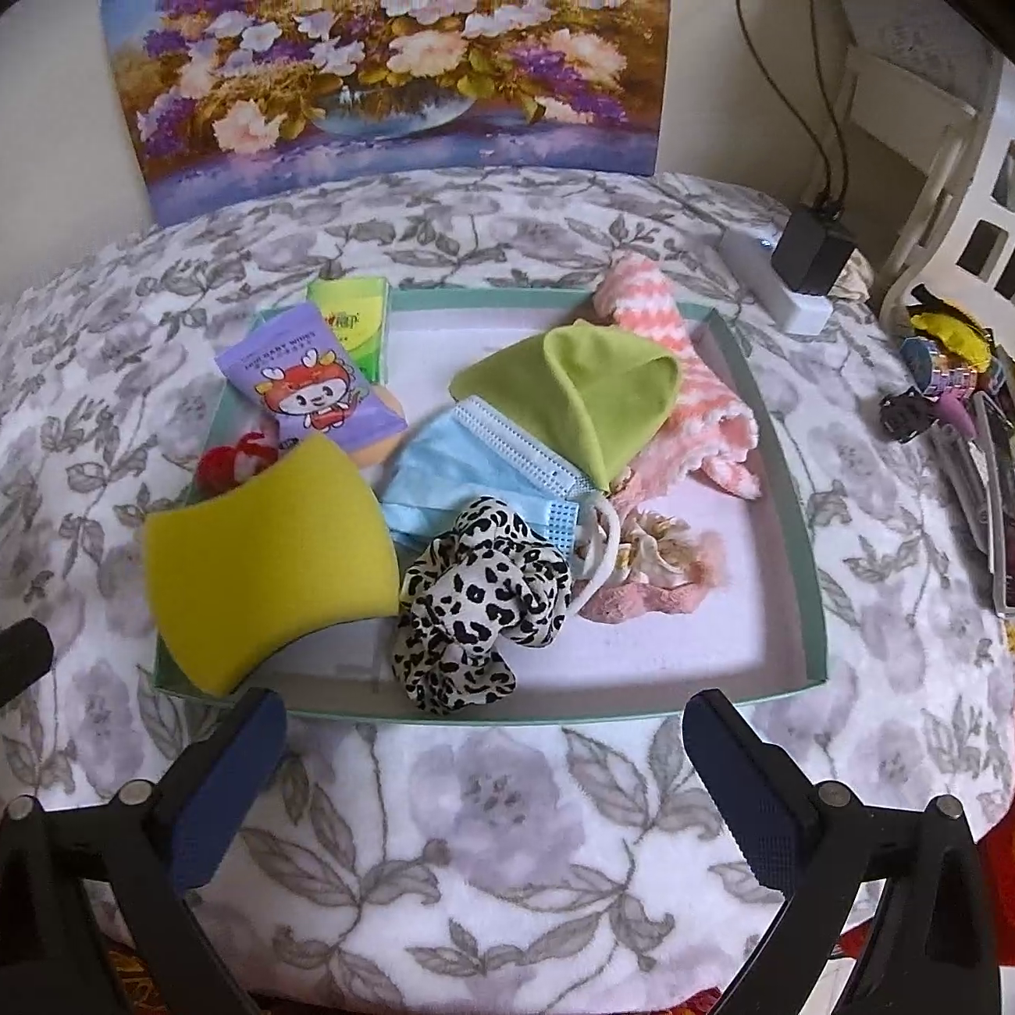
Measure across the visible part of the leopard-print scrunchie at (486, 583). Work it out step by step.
Real span ≈ 7.8 cm
Edges: (406, 692), (540, 537)
Span in the image = √((540 − 406)² + (692 − 537)²) = 205 px
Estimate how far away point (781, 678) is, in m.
0.188
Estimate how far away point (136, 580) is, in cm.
21.8
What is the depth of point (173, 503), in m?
0.237
